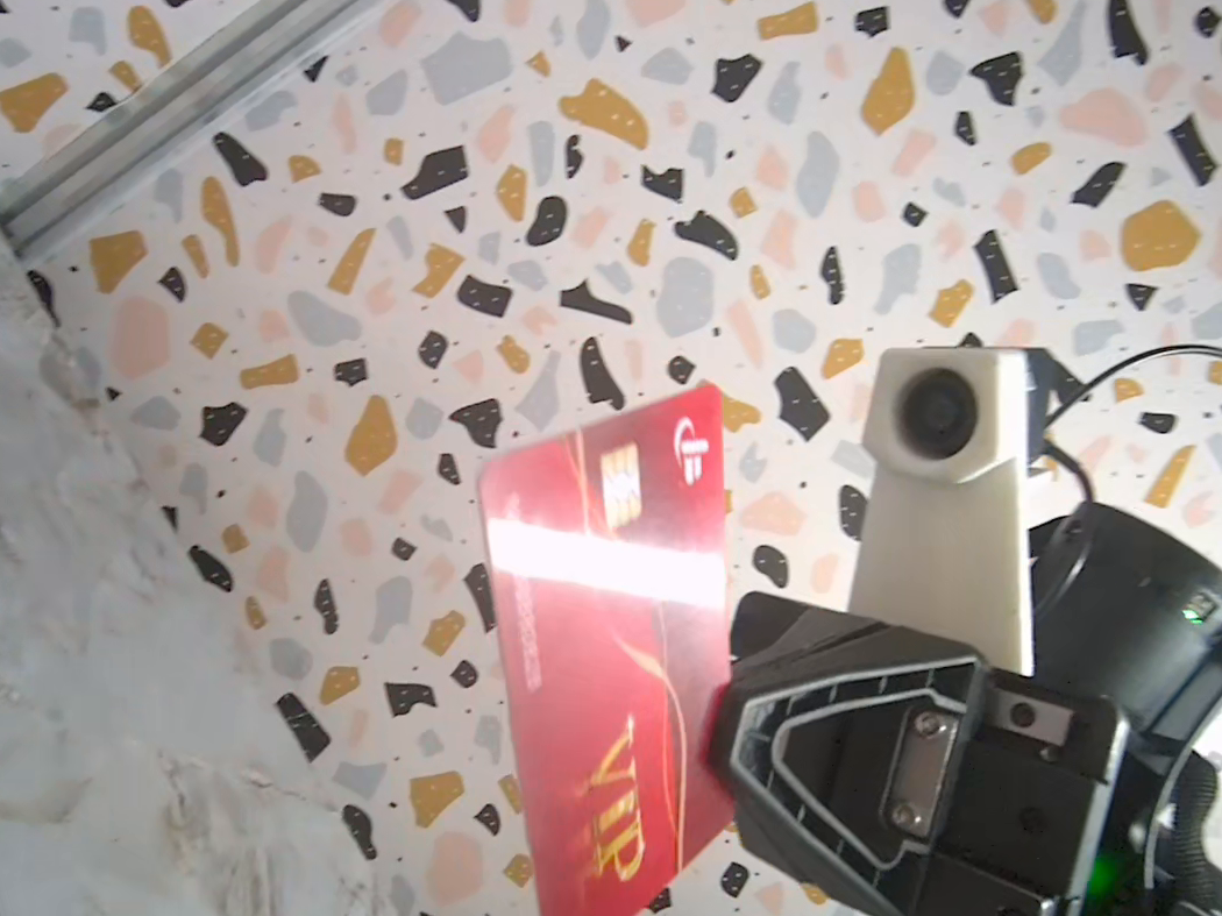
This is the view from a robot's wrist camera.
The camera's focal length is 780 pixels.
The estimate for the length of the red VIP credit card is 3.3in.
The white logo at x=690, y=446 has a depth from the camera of 5.4in.
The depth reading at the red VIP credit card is 4.8in.
